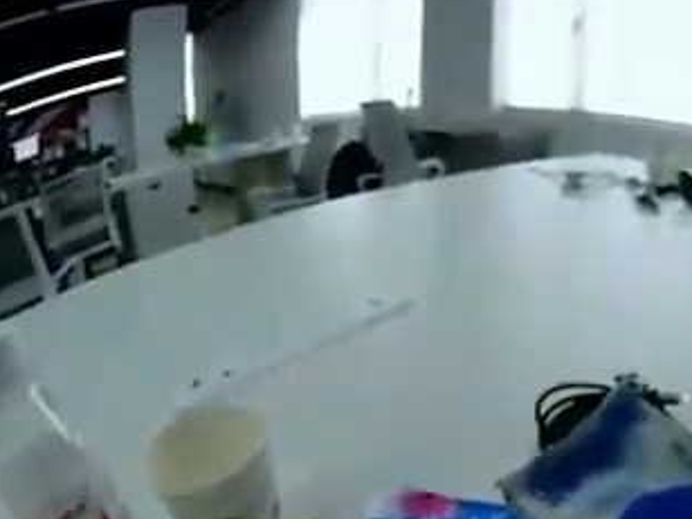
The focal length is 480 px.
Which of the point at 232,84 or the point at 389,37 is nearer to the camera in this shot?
the point at 389,37

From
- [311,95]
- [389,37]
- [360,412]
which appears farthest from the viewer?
[311,95]

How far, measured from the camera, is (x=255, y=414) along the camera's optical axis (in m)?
0.250

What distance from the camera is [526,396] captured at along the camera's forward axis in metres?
0.346

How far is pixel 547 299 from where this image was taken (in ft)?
1.664

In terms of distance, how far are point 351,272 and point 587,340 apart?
34.8 centimetres

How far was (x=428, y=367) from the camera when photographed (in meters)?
0.413

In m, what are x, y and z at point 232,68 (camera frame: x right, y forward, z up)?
(-1.569, 5.574, 2.353)

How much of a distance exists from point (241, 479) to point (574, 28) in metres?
2.769

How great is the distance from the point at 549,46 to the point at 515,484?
2.794m

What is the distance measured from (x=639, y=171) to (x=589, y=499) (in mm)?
1462

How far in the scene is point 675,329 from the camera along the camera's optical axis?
40.2 cm

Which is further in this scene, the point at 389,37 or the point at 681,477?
the point at 389,37

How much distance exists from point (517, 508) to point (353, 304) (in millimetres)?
393

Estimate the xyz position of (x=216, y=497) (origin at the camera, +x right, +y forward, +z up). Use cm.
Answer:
(-6.8, 20.0, -10.5)

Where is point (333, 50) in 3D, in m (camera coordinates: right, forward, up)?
(-0.231, 4.033, 1.856)

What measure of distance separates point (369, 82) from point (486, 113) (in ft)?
4.095

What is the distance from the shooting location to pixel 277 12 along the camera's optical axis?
462.6 centimetres

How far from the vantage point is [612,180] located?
1.166 m

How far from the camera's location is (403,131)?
1.876 m

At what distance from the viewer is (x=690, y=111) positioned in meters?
1.809

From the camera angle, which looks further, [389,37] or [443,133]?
[389,37]

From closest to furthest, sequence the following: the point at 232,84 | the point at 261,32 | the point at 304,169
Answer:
the point at 304,169 < the point at 261,32 < the point at 232,84
